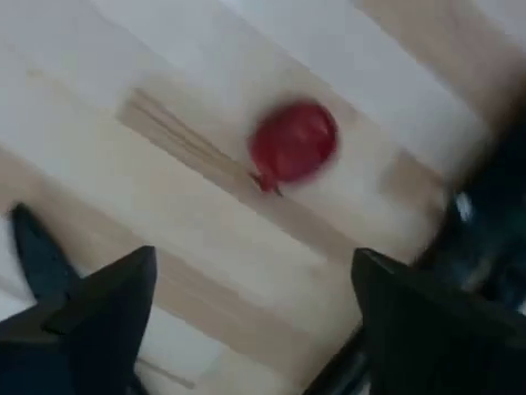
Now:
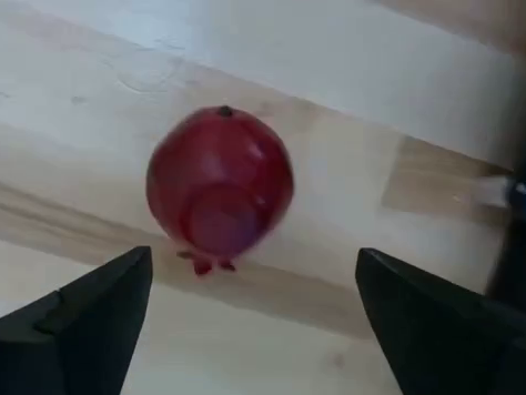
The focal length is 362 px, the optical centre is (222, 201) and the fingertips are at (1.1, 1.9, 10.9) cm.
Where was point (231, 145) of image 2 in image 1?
[313, 123]
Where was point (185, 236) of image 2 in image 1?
[269, 164]
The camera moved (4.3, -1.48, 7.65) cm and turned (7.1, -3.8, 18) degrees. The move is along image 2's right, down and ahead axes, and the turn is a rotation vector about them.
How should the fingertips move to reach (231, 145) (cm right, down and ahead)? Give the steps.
Match in image 1: (313, 123)
Lens distortion: small
With the camera's turn undone = (313, 123) rotated by (-7.1, 3.8, -18) degrees = (315, 140)
Shift in x = 315 - 231 = 84 px
Pixels from centre = 315 - 222 = 93 px
Depth = (focal length * move right - pixels from centre * move ahead) / shift = (362 * 4.3 - 93 * 7.65) / 84 = (1556.6 - 711.45) / 84 = 845.15 / 84 = 10.1 cm
Right of the camera = (x - centre x) * depth / focal length = (231 - 222) * 10.1 / 362 = 0.3 cm
Down from the camera = (y - centre y) * depth / focal length = (145 - 201) * 10.1 / 362 = -1.6 cm
From the fingertips = (right, down, depth) - fingertips = (0.3, -1.6, 10.1) - (1.1, 1.9, 10.9) = (-0.8, -3.5, -0.8) cm
Would the fingertips close on that exact spot? no
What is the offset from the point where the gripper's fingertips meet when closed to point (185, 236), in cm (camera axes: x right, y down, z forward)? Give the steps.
Match in image 1: (269, 164)
Lens distortion: small
With the camera's turn undone = (269, 164) rotated by (-7.1, 3.8, -18) degrees = (286, 192)
Shift in x = 286 - 185 = 101 px
Pixels from centre = 286 - 222 = 64 px
Depth = (focal length * move right - pixels from centre * move ahead) / shift = (362 * 4.3 - 64 * 7.65) / 101 = (1556.6 - 489.6) / 101 = 1067 / 101 = 10.6 cm
Right of the camera = (x - centre x) * depth / focal length = (185 - 222) * 10.6 / 362 = -1.1 cm
Down from the camera = (y - centre y) * depth / focal length = (236 - 201) * 10.6 / 362 = 1.0 cm
From the fingertips = (right, down, depth) - fingertips = (-1.1, 1.0, 10.6) - (1.1, 1.9, 10.9) = (-2.2, -0.9, -0.3) cm
Would the fingertips close on that exact spot? maybe
